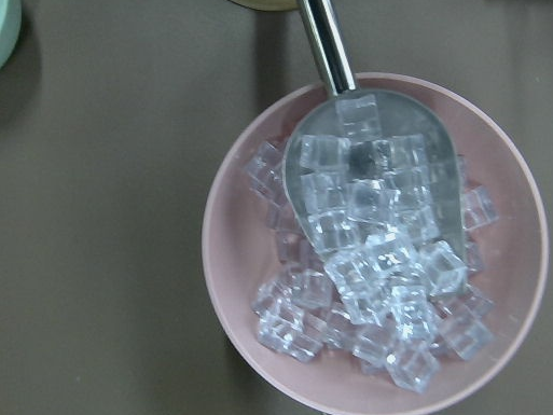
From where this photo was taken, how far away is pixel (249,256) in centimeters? Roughly 34.5 centimeters.
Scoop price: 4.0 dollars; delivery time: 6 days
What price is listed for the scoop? The scoop is listed at 4.0 dollars.
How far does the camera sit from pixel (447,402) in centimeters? Roughly 28.3 centimeters.
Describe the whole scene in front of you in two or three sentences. A pink bowl full of clear, ice-like cubes sits on a plain grey-brown surface. A shiny metal scoop rests in the bowl with cubes piled on it. Parts of a pale green object and a tan object show at the edges of the view.
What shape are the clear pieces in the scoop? They are shaped like small cubes.
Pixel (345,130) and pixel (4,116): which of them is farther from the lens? Pixel (4,116).
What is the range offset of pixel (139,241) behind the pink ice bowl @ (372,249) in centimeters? Roughly 9.2 centimeters.
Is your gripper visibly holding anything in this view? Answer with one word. No
